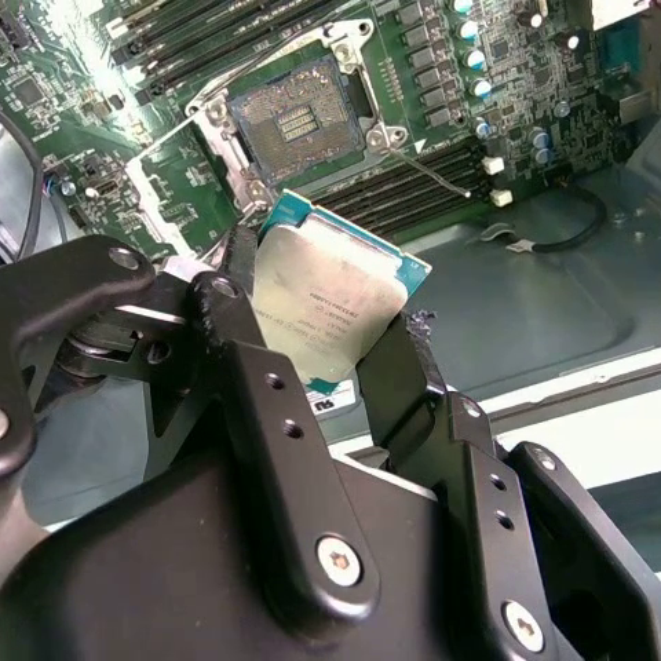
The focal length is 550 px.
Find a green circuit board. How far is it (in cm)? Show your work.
Location: (95, 76)
Opposite edges: (24, 128), (616, 128)
Span in pixels = 616 − 24 = 592 px
Physical span ≈ 31.8 cm
Depth = focal length × physical span ÷ span in pixels = 550 × 31.8 ÷ 592 = 29.5 cm
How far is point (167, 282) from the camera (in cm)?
11.6
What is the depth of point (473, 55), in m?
0.26
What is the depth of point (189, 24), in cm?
26.1
